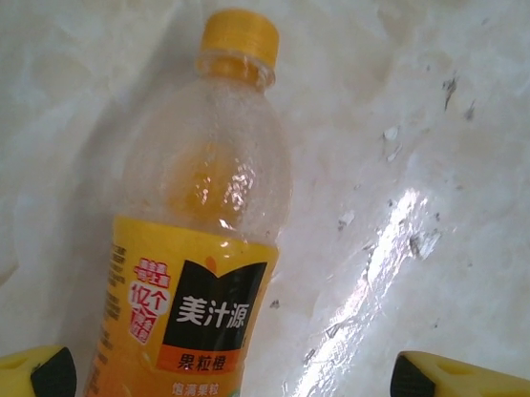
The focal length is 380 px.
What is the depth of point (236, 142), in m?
0.134
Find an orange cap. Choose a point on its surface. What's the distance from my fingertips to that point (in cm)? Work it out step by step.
Where the fingertips would meet: at (233, 367), depth ≈ 9.4 cm
Orange cap: at (239, 34), depth ≈ 13.3 cm
Ahead = object depth - fingertip depth = 13.3 - 9.4 = 3.9 cm
Right of the fingertips ≈ 0.2 cm
Down from the fingertips ≈ -10.4 cm
Distance = sqrt(ahead^2 + right^2 + down^2) = sqrt(3.9^2 + 0.2^2 + (-10.4)^2) = 11.1 cm
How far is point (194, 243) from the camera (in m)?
0.113
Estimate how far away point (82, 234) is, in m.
0.170
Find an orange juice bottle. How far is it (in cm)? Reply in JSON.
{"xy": [190, 323], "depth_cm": 11.5}
